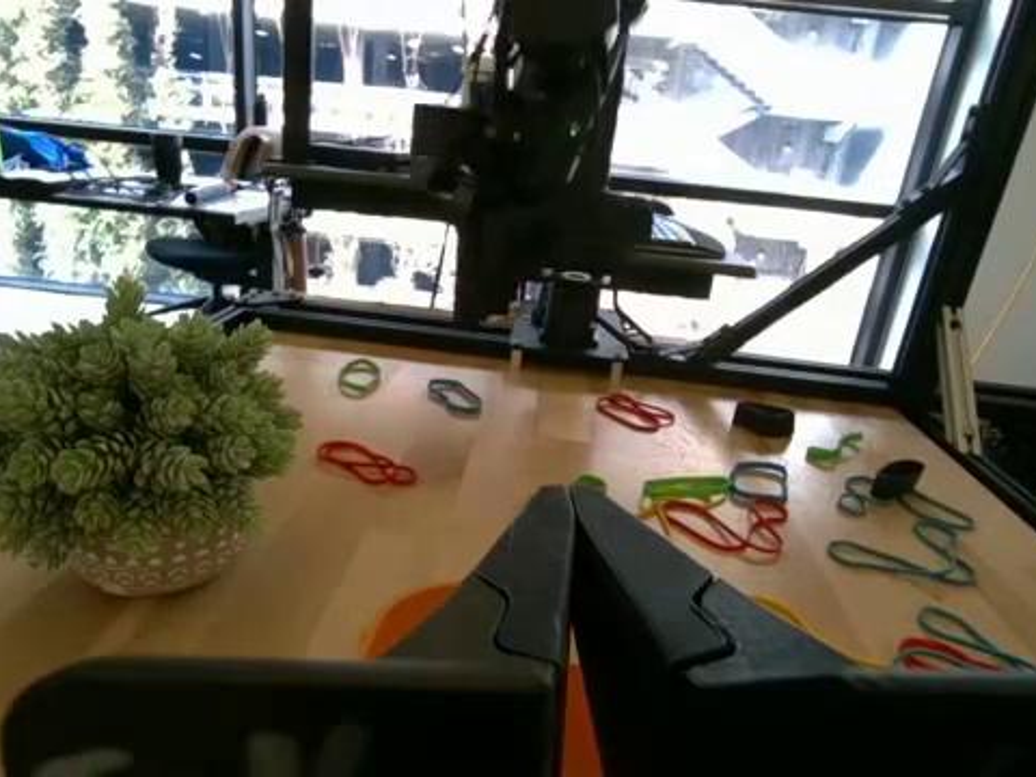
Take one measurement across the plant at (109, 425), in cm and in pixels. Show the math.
Physical size: about 10.3 cm
Edges: (63, 327), (160, 532)
Size in the image = sqrt((160 - 63)^2 + (532 - 327)^2) = 227 px
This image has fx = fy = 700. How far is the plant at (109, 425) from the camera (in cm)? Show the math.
Depth = focal length * physical size / size in the image = 700 * 10.3 / 227 = 31.8 cm
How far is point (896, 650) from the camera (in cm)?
36.6
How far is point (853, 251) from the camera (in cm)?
67.8
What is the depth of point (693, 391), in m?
0.719
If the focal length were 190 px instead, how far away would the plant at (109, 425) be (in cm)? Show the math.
Depth = focal length * physical size / size in the image = 190 * 10.3 / 227 = 8.6 cm
